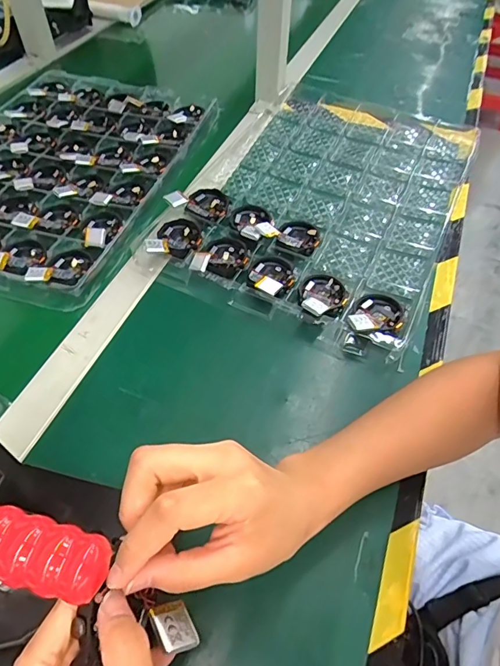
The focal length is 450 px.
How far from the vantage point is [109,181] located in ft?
1.90

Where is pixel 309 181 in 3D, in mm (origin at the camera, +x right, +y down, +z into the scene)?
(76, -197, 578)

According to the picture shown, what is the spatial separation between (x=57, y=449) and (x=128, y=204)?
12.21 inches

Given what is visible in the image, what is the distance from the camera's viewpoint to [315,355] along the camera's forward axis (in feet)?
1.40

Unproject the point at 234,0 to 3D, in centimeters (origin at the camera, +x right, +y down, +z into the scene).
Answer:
(-3.7, -77.0, 103.4)

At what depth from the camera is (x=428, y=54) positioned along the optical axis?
895 mm

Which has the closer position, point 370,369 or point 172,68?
point 370,369

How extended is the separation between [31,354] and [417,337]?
1.482ft

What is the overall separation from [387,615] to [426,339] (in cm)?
24.8

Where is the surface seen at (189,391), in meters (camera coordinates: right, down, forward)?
(-0.054, 0.052, 0.396)

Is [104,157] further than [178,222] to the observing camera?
Yes

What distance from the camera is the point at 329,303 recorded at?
0.45 meters

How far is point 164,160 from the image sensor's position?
1.976 feet

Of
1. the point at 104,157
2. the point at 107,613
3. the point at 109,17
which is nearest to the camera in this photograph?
the point at 107,613

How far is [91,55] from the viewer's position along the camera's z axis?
104.9cm

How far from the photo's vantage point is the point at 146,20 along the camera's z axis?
47.60 inches

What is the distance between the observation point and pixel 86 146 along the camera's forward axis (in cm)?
63.4

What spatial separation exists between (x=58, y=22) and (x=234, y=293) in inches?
28.86

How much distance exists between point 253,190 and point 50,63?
0.54 meters

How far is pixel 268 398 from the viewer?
39.4 centimetres

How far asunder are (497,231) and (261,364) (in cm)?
170.7

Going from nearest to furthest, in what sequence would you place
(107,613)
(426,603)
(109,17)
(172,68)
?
(107,613), (426,603), (109,17), (172,68)

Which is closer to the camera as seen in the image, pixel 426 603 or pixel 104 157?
pixel 426 603
